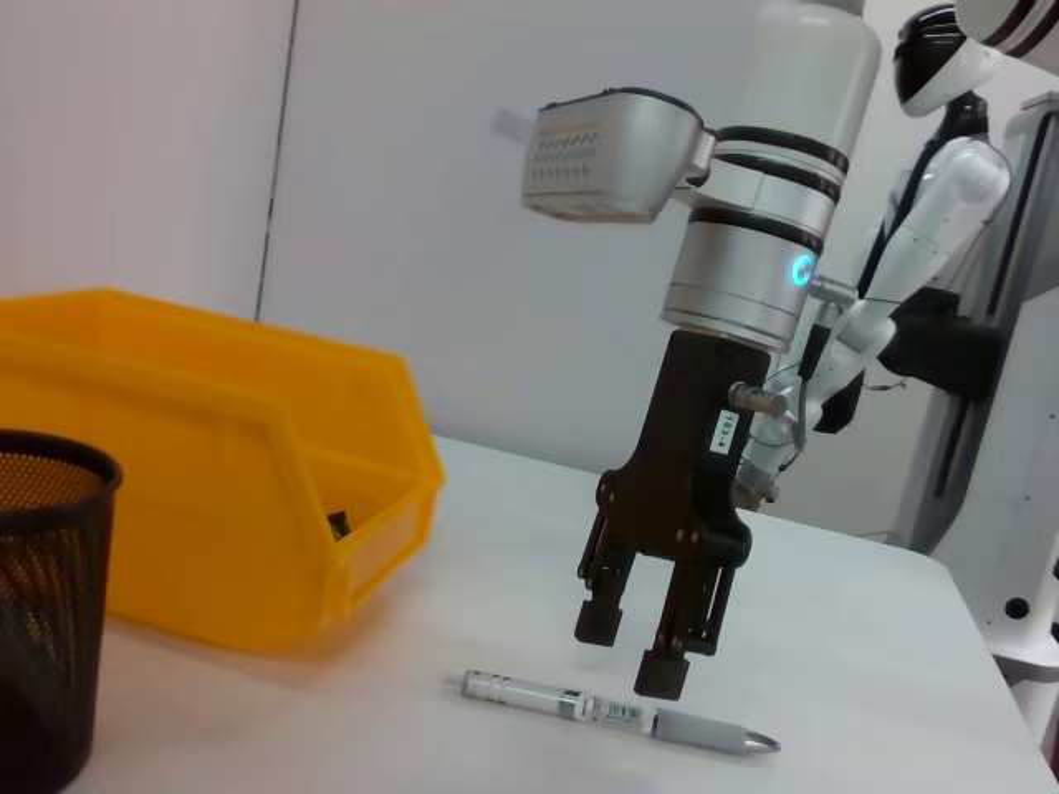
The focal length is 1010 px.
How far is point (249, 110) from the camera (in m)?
0.817
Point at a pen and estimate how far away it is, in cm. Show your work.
Location: (616, 713)
Edges: (447, 677), (778, 750)
Span in pixels = √((778 - 447)² + (750 - 677)²) = 339 px
Actual span ≈ 14.6 cm
Distance from the camera = focal length × actual span / span in pixels = 1010 × 14.6 / 339 = 43.5 cm
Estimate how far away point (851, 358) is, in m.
1.838
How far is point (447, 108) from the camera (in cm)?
83.2
